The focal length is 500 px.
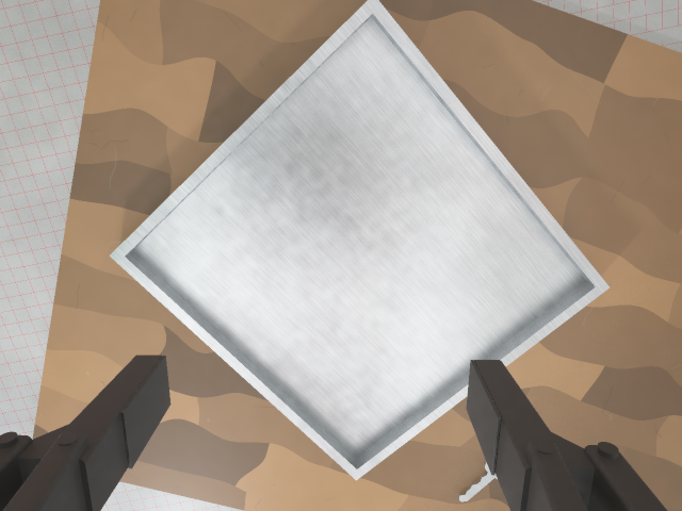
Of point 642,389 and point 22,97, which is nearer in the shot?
point 22,97

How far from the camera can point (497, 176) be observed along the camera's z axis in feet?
0.989

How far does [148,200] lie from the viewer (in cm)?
30.6

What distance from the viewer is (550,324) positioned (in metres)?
0.316

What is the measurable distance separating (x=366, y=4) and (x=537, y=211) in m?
0.150

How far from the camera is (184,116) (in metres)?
0.292

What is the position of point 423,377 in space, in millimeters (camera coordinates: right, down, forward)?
(56, 82, 340)

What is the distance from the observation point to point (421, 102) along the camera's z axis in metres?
0.289

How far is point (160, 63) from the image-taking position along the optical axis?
0.284 meters

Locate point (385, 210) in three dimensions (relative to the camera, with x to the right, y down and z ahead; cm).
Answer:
(2.7, -2.8, 30.7)

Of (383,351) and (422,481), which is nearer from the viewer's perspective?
(383,351)

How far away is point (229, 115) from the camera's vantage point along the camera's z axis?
0.292 m

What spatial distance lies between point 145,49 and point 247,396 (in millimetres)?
226

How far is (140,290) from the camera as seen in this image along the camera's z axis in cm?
32.2

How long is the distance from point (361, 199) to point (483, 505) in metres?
0.249

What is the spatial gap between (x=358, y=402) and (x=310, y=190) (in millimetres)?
150

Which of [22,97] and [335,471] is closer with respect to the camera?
[22,97]
